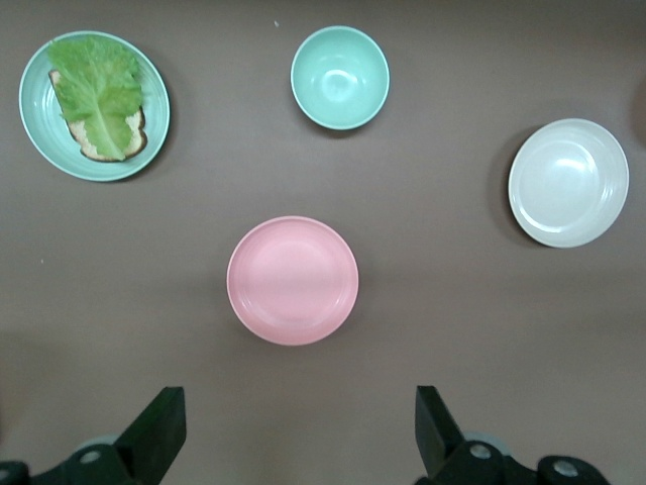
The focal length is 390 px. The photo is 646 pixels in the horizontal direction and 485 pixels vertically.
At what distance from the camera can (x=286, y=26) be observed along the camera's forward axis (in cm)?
56.5

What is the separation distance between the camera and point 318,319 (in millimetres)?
619

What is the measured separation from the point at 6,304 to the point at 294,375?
45.4 centimetres

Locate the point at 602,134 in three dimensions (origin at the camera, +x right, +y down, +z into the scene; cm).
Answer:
(42.4, -17.2, 59.5)

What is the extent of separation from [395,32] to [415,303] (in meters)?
0.41

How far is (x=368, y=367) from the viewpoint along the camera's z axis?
64.4 cm

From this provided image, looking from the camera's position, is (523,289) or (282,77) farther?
(523,289)

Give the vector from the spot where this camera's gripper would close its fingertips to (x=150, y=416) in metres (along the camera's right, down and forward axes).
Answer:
(-0.046, -0.007, -0.039)

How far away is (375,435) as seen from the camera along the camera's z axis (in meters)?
0.66

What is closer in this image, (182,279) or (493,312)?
(182,279)

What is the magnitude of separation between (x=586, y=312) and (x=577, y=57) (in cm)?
41.2

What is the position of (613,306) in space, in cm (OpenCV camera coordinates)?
(48.7, 10.1, 65.8)

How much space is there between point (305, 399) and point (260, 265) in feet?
0.78

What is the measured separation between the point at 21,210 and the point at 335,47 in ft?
1.70

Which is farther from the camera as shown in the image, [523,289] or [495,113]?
[523,289]

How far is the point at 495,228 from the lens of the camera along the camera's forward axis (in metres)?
0.63

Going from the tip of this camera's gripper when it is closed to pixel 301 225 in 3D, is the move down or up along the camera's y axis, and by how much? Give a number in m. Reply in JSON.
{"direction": "up", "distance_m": 0.094}

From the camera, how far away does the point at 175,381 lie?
2.052 ft

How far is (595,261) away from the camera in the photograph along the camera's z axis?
2.116 ft

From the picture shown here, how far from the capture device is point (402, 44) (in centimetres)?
57.9

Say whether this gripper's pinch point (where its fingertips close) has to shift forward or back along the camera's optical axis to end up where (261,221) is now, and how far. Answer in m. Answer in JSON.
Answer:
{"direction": "forward", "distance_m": 0.437}

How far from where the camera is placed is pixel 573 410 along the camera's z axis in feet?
2.23

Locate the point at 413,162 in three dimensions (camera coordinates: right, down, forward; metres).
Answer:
(0.134, -0.131, 0.603)

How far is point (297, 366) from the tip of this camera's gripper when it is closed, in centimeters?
49.2

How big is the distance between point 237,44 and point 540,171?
0.50 meters
